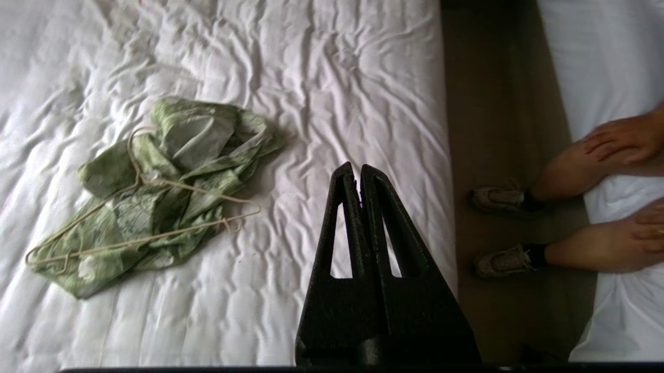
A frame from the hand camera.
Q1. How far is the spot at [16, 280] away from the spot at [249, 305]? Give it in cm. Return JSON.
A1. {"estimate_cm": 40.9}

Q2. In this picture, how far from the camera is the spot at [550, 182]? Give it in cm. Return JSON.
A2. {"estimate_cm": 104.8}

Q3. Which one is less deep in the scene, the spot at [231, 36] or the spot at [64, 343]? Return JSON.
A3. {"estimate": "spot at [64, 343]"}

Q4. Which object, the spot at [249, 305] or the spot at [431, 202], has more distance to the camera? Return JSON.
A4. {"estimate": "spot at [431, 202]"}

Q5. In this image, is the spot at [16, 280] over 40 cm away from the camera? Return JSON.
A5. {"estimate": true}

